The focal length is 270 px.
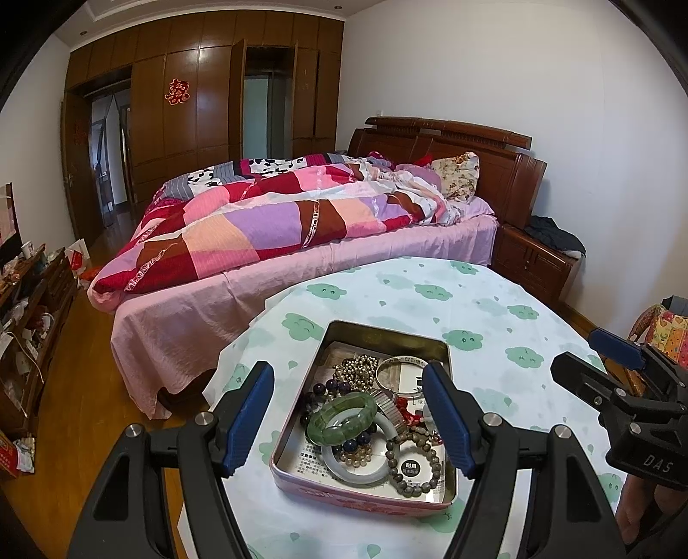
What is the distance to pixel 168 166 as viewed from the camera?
87.70 inches

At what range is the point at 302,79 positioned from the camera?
2395 millimetres

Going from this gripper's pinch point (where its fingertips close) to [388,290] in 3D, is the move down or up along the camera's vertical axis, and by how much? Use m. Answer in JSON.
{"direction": "up", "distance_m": 0.044}

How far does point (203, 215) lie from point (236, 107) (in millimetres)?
2270

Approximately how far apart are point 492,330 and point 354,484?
1.056 feet

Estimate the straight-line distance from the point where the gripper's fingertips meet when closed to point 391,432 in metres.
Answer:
0.138

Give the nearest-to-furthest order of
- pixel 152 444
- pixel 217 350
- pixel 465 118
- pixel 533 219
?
pixel 152 444 → pixel 217 350 → pixel 533 219 → pixel 465 118

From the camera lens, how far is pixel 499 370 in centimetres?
31.8

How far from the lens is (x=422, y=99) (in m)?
1.868

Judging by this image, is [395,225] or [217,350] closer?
[217,350]

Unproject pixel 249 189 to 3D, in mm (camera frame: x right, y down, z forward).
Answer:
(-411, -450, 1001)

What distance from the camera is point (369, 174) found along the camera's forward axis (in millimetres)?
1551

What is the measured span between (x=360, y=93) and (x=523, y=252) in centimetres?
265.0

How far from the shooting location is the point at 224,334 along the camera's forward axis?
77.5 centimetres

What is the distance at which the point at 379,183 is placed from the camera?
53.91 inches

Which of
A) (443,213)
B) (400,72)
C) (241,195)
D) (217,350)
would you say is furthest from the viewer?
(400,72)

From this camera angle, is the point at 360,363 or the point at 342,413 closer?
the point at 342,413

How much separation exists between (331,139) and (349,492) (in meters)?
3.781

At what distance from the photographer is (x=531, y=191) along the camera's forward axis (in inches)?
49.17

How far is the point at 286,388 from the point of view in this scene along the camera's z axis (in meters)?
0.279

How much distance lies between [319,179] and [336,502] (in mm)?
1273

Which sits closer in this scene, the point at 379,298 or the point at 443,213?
the point at 379,298

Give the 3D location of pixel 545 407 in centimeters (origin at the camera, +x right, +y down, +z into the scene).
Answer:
(26.5, 14.9, 25.7)

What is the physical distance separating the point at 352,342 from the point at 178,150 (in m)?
3.162

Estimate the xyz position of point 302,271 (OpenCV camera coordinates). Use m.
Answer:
(-0.147, -0.080, 0.859)

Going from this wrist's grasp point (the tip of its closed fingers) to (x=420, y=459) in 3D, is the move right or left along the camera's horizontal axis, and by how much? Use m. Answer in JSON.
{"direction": "right", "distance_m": 0.073}

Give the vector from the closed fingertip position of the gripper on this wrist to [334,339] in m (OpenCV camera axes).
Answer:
(-0.016, 0.021, 0.212)
